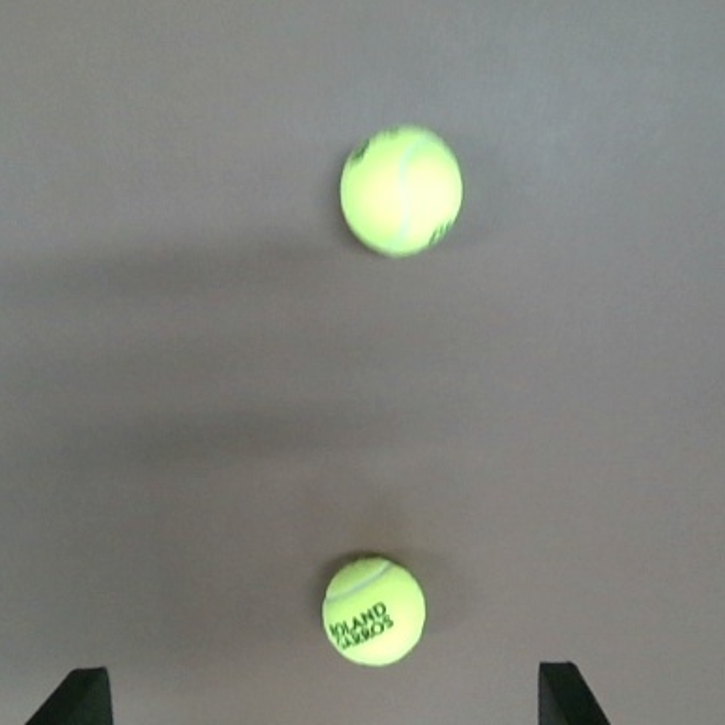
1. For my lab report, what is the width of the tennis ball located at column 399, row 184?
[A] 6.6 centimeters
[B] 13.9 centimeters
A
